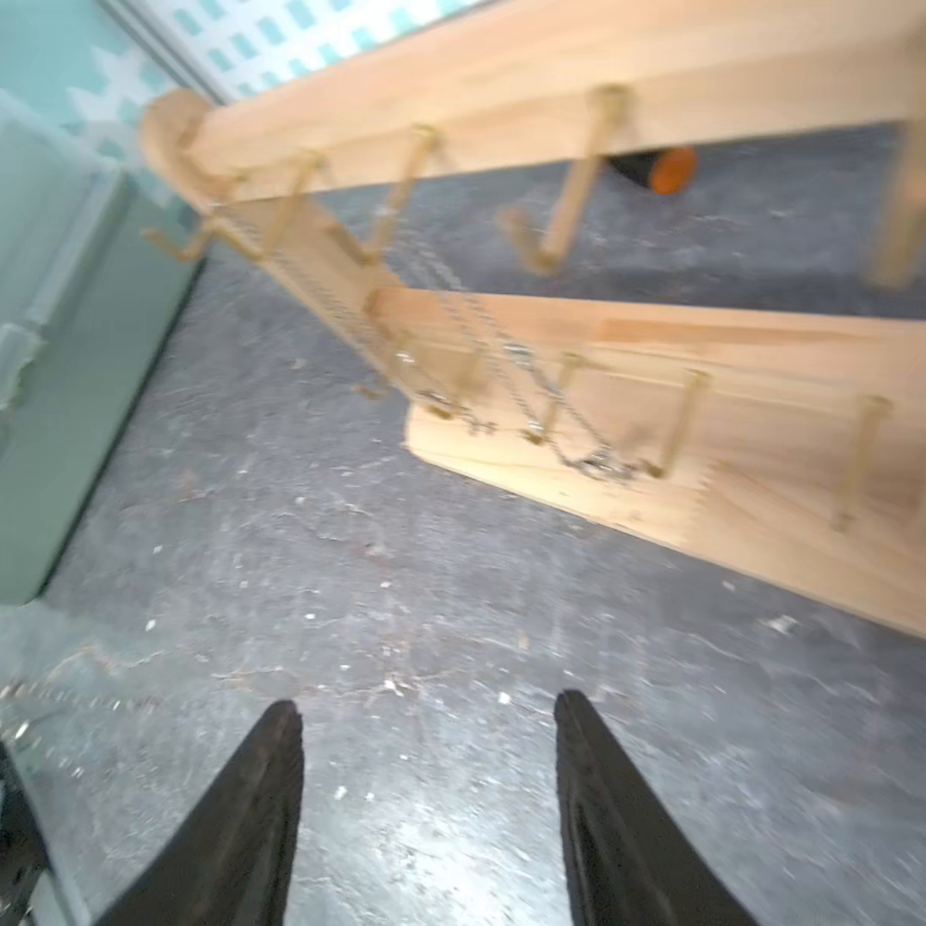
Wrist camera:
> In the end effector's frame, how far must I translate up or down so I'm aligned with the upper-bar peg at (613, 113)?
up 9.6 cm
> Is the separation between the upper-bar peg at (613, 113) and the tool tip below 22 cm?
yep
